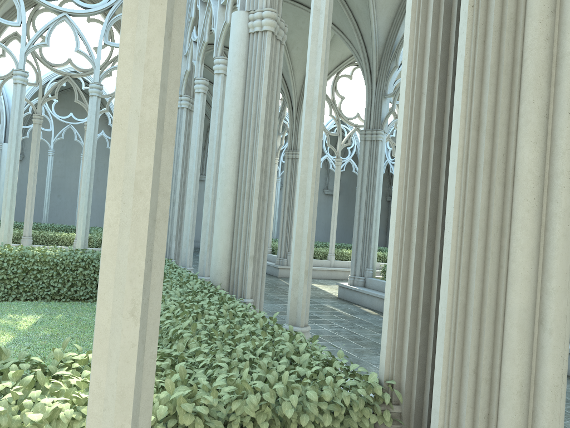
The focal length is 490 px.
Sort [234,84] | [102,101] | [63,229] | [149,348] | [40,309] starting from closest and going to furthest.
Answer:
[149,348] → [234,84] → [40,309] → [63,229] → [102,101]

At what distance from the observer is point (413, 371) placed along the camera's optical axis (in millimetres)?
2471

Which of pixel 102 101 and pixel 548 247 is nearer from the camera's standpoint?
pixel 548 247

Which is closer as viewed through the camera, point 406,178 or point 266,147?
point 406,178

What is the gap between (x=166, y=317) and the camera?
387 centimetres

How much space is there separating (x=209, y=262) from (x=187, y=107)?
12.8ft

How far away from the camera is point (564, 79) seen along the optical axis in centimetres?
202

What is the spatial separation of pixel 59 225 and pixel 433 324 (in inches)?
802

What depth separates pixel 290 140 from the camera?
16.1 m

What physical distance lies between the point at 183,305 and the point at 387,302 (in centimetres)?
213

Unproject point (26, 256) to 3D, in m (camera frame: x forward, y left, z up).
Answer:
(8.06, 4.22, -0.70)

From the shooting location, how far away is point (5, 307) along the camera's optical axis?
7.43 metres

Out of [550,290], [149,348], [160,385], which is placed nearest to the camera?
[149,348]

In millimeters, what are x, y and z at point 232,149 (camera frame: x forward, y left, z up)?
(5629, 593, 733)

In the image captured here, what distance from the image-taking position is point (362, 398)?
2391 millimetres

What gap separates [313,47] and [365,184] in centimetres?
763

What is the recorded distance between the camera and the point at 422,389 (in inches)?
96.9

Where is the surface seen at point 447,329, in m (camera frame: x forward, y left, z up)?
(2.13, -0.70, -0.50)

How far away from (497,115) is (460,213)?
443mm

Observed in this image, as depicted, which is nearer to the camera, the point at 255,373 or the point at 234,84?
the point at 255,373

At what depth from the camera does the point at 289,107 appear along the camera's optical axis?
1606 cm

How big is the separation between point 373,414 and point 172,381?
992mm

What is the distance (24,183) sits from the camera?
79.7ft
